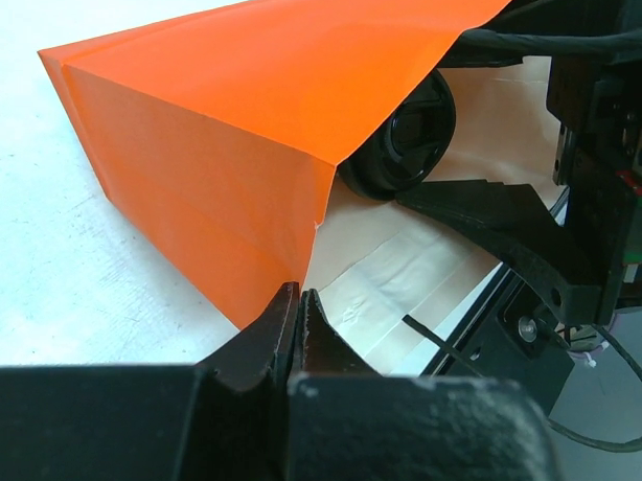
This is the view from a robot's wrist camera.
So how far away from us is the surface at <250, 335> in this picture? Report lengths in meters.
0.095
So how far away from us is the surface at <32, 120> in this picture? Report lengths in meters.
0.320
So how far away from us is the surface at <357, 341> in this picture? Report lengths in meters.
0.197
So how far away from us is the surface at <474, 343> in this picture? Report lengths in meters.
0.449
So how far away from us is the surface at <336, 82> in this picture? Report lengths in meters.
0.130
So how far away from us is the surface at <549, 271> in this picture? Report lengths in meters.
0.173
